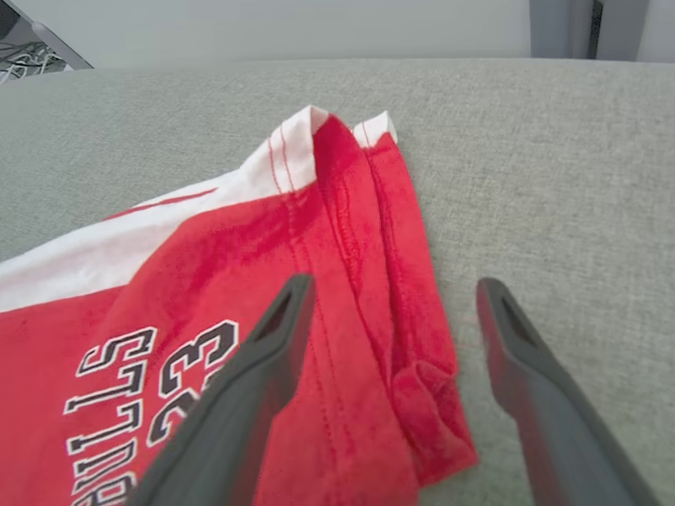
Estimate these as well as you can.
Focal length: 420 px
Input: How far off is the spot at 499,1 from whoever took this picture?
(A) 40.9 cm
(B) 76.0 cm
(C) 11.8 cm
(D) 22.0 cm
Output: A
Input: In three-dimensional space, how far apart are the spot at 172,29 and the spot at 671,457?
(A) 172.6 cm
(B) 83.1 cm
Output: B
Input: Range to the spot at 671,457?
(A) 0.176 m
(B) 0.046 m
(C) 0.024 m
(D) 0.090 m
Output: D
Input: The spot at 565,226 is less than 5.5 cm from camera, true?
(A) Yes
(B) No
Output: B
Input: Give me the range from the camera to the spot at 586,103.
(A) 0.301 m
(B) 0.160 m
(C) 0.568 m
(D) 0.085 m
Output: B
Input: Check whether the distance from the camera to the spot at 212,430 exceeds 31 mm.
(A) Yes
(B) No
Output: A
